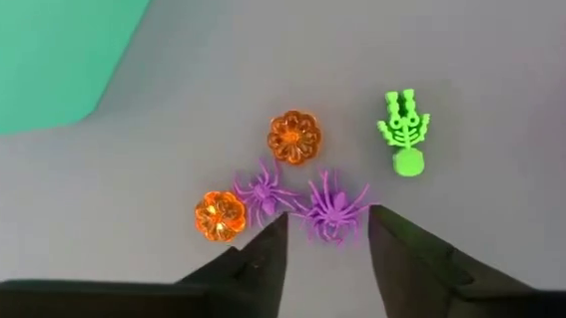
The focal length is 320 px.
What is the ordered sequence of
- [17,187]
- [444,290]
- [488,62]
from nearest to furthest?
[444,290]
[488,62]
[17,187]

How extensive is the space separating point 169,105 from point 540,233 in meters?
0.173

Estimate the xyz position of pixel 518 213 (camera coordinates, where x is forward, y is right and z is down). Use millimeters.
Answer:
(131, 99, 23)

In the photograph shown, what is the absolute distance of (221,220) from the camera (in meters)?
0.147

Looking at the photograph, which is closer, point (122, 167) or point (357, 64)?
point (357, 64)

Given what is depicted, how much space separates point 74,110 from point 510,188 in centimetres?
19.4

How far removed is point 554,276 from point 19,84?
0.220 metres

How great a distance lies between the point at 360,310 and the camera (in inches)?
5.80

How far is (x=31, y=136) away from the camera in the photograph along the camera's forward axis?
17.2 centimetres

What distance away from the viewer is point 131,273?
168 millimetres

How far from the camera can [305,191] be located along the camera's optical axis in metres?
0.147

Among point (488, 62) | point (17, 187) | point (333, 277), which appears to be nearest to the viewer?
point (488, 62)

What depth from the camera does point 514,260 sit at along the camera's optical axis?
133 millimetres

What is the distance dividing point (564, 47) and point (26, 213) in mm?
266

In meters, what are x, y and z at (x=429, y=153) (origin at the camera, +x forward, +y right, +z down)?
(0.136, 0.062, -0.003)

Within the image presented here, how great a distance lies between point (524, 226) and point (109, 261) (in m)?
0.198

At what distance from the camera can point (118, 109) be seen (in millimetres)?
161

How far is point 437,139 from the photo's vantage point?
0.134 m

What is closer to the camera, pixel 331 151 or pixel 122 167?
pixel 331 151

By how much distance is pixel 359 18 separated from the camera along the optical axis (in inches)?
5.35

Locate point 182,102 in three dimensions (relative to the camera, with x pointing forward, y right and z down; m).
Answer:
(0.154, -0.048, -0.027)

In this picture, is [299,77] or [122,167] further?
[122,167]

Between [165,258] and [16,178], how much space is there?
0.094 m
